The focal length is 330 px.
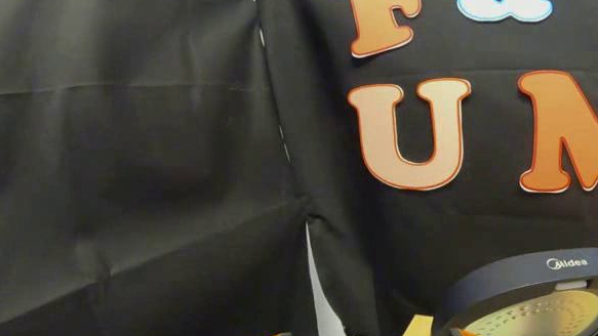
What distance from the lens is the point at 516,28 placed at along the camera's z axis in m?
0.571

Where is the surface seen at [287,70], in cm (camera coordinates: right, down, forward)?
(-4.5, -34.7, 98.8)

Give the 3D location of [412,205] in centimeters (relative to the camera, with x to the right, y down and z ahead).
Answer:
(29.9, 11.2, 82.0)

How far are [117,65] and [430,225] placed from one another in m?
0.868

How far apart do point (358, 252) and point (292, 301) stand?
28.3cm

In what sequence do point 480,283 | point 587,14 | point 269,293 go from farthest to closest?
point 269,293, point 587,14, point 480,283

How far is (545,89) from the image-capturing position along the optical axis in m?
0.545

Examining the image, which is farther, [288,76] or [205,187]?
[288,76]

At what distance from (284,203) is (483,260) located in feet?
1.968

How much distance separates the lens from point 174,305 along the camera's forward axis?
1.982 feet

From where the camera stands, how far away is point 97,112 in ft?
1.773

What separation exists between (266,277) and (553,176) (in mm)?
794

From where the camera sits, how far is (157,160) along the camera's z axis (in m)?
0.654

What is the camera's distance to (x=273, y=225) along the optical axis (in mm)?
918

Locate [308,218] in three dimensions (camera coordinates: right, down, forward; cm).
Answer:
(2.8, 18.7, 105.5)

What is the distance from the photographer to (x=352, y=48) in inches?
33.37

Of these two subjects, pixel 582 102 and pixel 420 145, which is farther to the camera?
pixel 420 145

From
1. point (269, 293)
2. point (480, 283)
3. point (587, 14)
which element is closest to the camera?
point (480, 283)

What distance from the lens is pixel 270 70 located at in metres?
1.030

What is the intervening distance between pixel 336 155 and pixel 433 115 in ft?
1.105

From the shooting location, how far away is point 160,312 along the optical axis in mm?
569

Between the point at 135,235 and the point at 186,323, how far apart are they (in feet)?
0.807

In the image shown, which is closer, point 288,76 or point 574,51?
point 574,51
